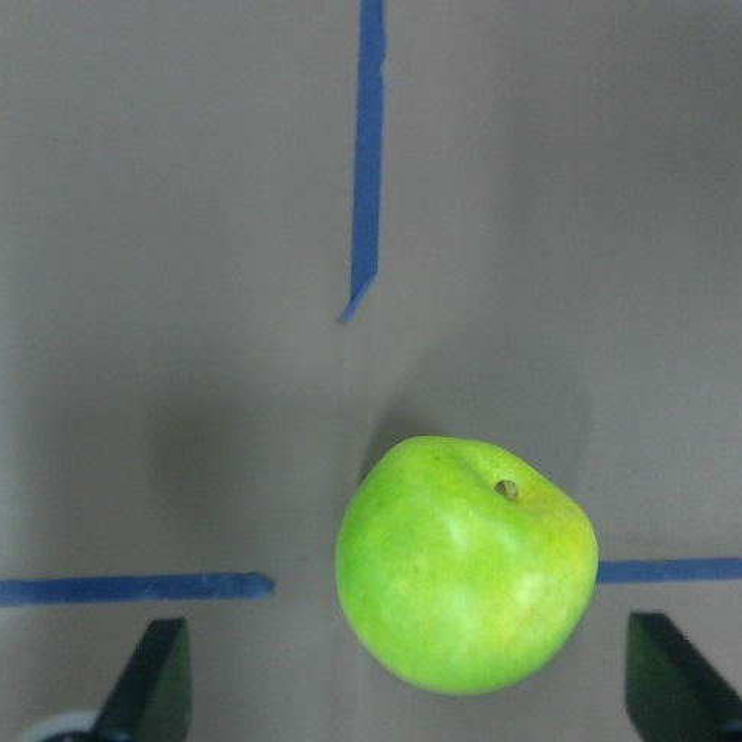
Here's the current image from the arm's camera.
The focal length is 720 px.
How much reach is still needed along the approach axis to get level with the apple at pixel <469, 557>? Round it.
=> About 0.04m.
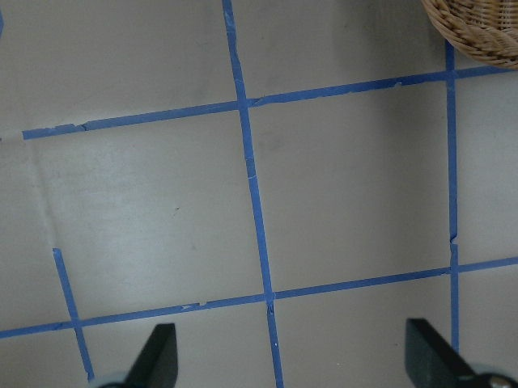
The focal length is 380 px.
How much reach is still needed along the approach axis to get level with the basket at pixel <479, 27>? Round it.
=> About 0.26m.
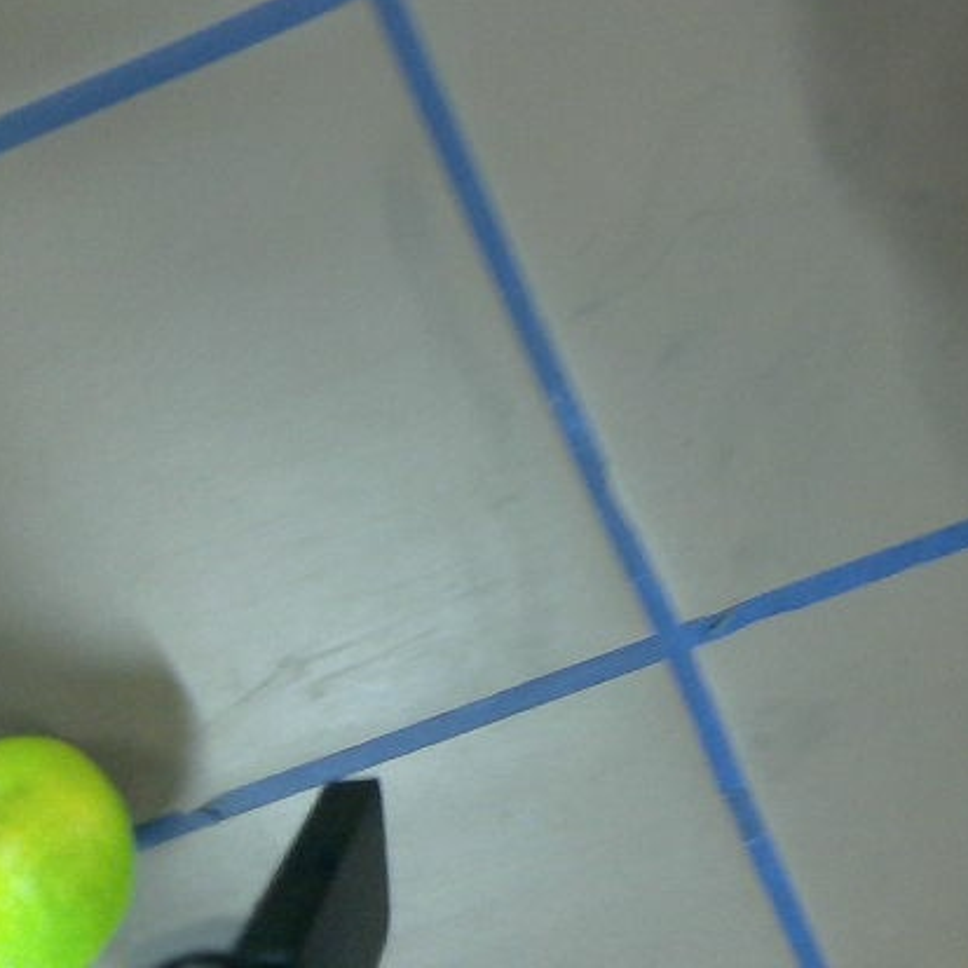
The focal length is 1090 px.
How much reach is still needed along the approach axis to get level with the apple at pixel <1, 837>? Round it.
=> About 0.16m.
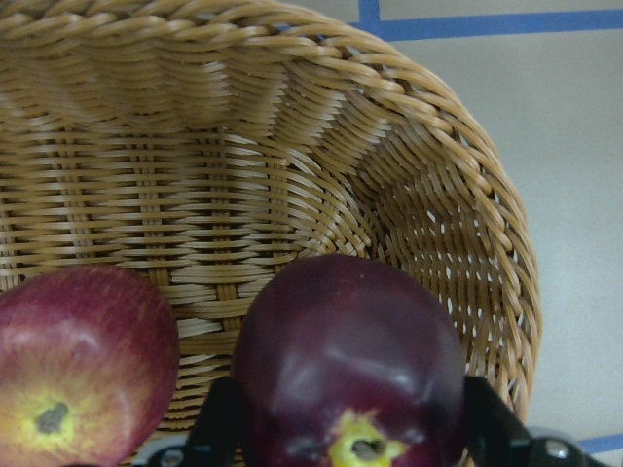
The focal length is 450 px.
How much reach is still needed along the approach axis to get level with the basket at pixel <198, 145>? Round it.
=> About 0.06m.
